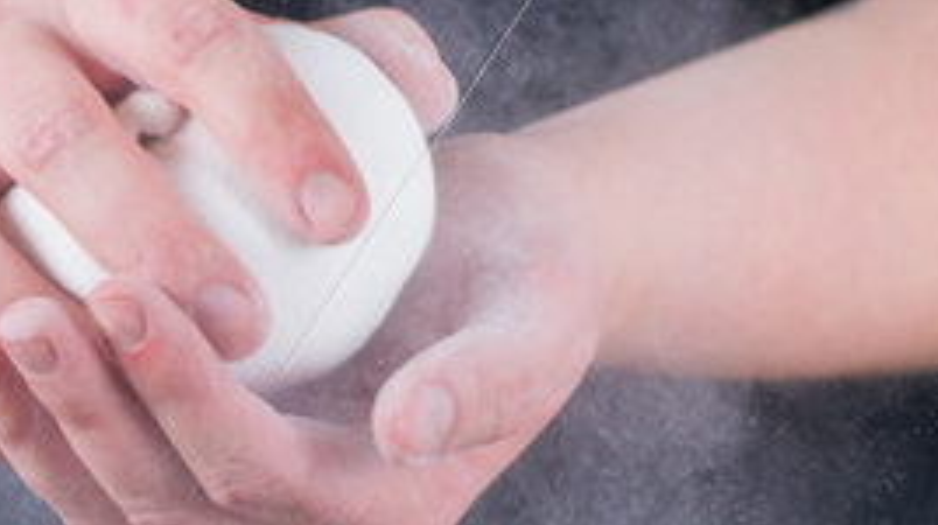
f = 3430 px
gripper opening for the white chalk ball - 9 cm.
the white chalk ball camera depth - 73 cm.
